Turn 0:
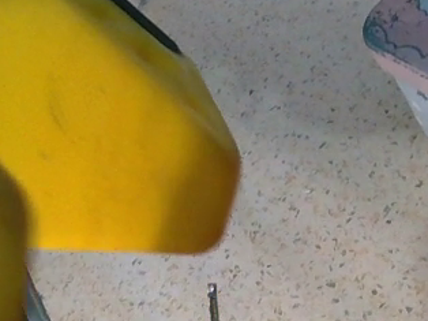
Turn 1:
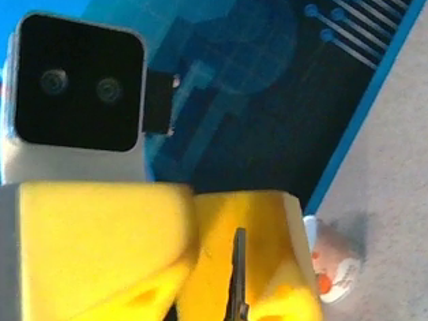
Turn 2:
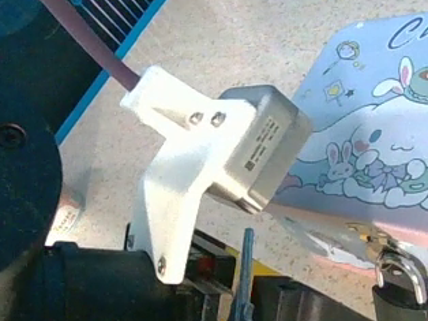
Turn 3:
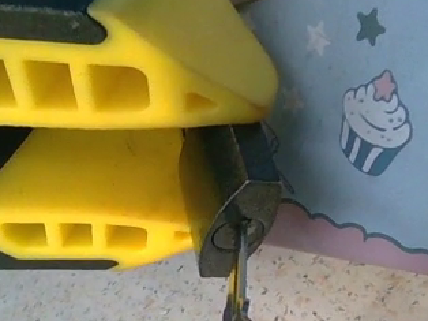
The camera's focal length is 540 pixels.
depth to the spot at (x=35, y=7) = 86 mm
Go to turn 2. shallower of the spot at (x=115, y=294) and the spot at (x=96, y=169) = the spot at (x=115, y=294)
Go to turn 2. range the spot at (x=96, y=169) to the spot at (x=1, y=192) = 525 mm
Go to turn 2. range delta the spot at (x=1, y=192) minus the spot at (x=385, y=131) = -143 mm
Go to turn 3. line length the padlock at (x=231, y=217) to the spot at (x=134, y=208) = 31 mm
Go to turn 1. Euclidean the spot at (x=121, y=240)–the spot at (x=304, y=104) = 745 mm
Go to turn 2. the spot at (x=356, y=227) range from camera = 235 mm
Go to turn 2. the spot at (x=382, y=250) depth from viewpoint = 234 mm
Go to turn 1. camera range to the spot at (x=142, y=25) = 773 mm
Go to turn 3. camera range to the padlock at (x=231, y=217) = 102 mm
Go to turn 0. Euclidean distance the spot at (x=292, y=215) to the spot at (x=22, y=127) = 193 mm
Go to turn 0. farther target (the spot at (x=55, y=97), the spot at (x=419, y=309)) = the spot at (x=419, y=309)
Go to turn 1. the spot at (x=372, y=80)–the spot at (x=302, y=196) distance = 209 mm
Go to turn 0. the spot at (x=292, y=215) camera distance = 265 mm
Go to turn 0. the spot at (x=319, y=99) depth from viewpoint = 296 mm
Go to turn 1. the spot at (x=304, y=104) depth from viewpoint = 817 mm
